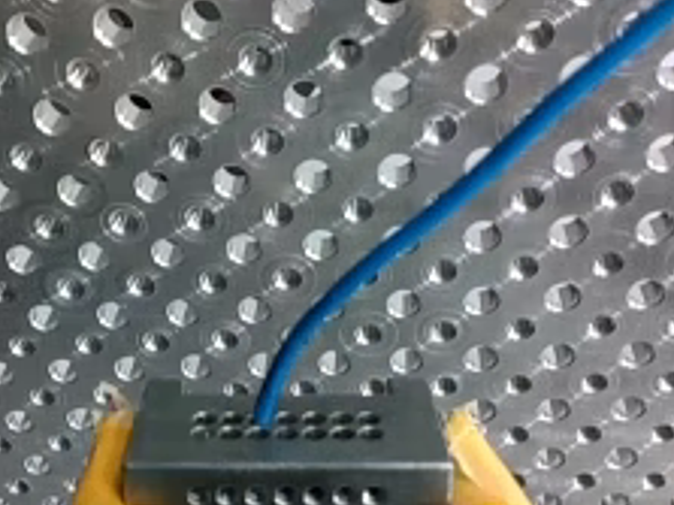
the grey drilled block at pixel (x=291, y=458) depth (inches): 4.4
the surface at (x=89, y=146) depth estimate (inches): 8.6
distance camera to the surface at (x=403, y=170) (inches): 8.7
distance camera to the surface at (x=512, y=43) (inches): 7.9
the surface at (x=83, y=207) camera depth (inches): 9.0
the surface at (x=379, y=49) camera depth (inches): 8.0
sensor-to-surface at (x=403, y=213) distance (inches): 8.9
